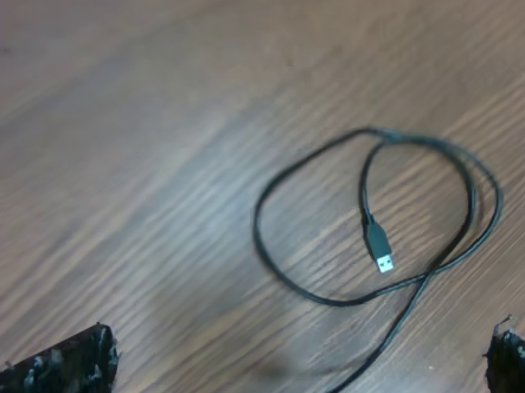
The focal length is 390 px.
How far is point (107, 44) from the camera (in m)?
0.307
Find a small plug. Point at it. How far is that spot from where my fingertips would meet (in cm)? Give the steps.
Where the fingertips would meet: at (304, 350), depth ~ 9.5 cm
Small plug: at (376, 240), depth ~ 31.3 cm
Ahead = object depth - fingertip depth = 31.3 - 9.5 = 21.8 cm
Right of the fingertips ~ 5.6 cm
Down from the fingertips ~ -1.2 cm
Total distance = sqrt(ahead**2 + right**2 + down**2) = sqrt(21.8**2 + 5.6**2 + (-1.2)**2) = 22.5 cm
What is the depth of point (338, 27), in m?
0.342
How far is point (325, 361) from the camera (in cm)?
29.8
